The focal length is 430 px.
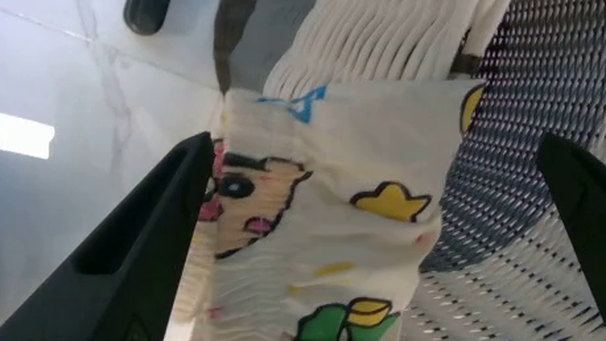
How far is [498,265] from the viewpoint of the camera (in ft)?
1.193

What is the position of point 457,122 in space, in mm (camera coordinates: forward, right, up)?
(118, 44, 14)

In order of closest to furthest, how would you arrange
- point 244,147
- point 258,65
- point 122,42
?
point 244,147, point 258,65, point 122,42

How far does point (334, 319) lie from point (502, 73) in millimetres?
508

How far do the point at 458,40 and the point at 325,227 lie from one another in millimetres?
72

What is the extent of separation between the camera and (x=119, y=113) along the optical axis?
20.34 inches

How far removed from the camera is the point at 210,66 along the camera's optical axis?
0.548m

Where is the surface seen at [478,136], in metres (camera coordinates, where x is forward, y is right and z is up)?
(0.530, 0.226, 0.043)

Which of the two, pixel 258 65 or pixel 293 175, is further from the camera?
pixel 258 65

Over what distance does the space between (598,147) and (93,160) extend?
0.555 m

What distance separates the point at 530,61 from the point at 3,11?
22.88 inches

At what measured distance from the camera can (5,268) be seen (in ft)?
1.691

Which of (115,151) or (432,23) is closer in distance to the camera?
(432,23)

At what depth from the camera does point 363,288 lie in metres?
0.129

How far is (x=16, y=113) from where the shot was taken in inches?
18.46

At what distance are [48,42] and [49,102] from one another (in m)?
0.063

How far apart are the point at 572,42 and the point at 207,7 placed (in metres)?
0.437

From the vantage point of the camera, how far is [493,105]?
0.532 m

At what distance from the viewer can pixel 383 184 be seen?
119 mm

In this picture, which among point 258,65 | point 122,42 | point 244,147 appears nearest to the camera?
point 244,147

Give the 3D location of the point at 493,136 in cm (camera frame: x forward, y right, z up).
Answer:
(51.0, 23.7, 4.2)

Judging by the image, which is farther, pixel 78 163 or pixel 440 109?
pixel 78 163

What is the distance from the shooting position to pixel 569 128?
1.421 feet
